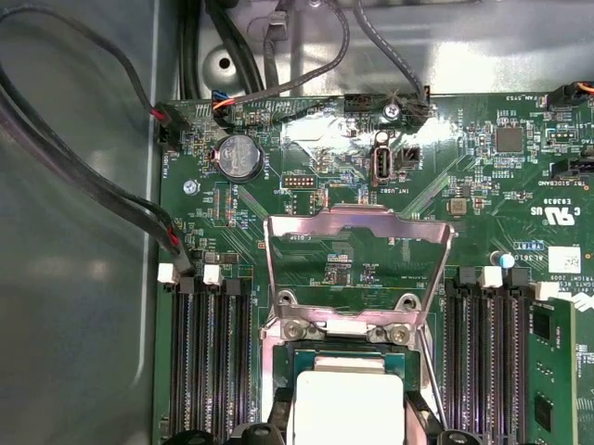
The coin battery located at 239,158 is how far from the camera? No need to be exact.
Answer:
Roughly 16 cm.
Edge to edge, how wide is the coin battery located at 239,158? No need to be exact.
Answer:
Just about 2 cm.
